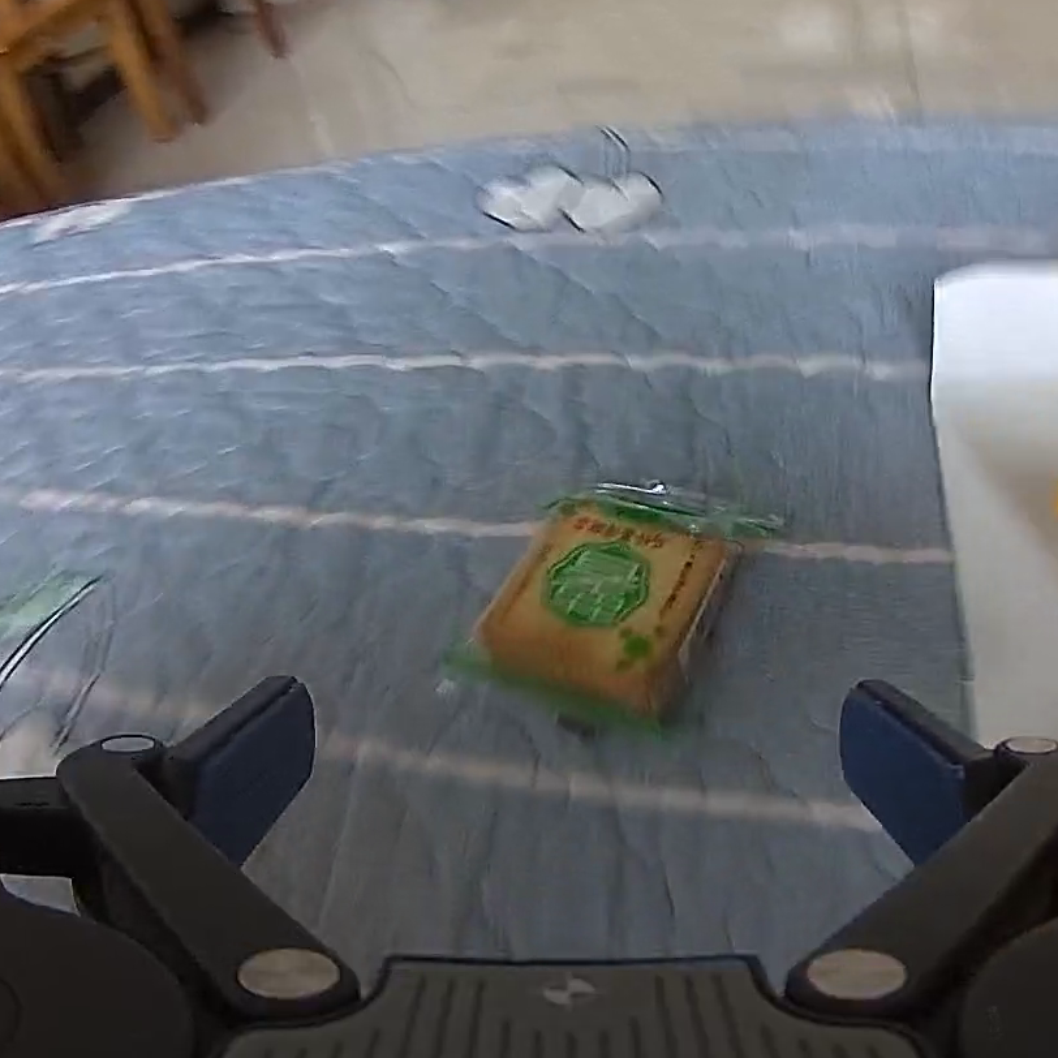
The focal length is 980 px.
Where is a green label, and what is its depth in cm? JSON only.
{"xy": [600, 583], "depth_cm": 20.1}
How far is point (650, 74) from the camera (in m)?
1.647
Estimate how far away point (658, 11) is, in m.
1.879
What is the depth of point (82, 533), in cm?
25.5
